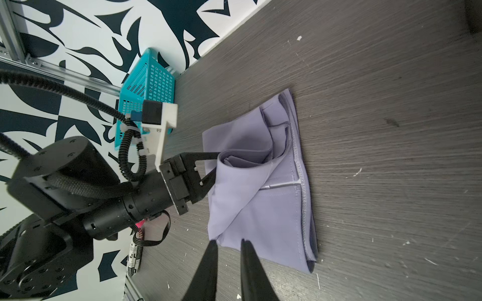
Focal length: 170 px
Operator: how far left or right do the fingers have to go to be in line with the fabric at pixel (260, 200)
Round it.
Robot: 5 centimetres right
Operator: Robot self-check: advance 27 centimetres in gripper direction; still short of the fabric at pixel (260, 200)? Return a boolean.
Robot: false
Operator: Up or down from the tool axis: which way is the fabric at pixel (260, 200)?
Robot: down
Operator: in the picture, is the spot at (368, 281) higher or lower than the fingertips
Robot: lower
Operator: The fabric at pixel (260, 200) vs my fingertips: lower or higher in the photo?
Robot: higher
